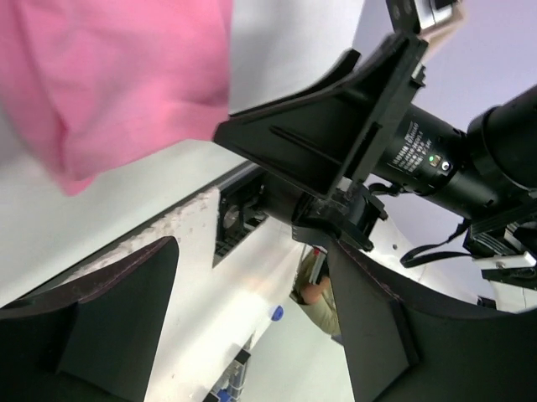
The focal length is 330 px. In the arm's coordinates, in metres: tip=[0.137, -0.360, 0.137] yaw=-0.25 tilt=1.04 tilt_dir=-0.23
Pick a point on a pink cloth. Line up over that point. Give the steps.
Pink cloth: pixel (109, 81)
Spot straight below the gripper: (95, 163)
Offset right in the image ≈ 0.031 m
Offset up in the image ≈ 0.034 m
Image right, in the arm's axes = (cos(yaw), sin(yaw)) = (cos(-0.25), sin(-0.25)) = (0.969, -0.247)
Image up, in the arm's axes = (-sin(yaw), cos(yaw)) = (0.247, 0.969)
Move = offset right · image right + offset up · image up = 0.031 · (0.969, -0.247) + 0.034 · (0.247, 0.969) = (0.038, 0.025) m
New position = tip + move = (0.137, -0.360) + (0.038, 0.025) = (0.175, -0.335) m
Length of the move = √(0.038² + 0.025²) = 0.045 m
Lined up before the move (within 0.02 m)? 0.045 ≥ 0.02, so no
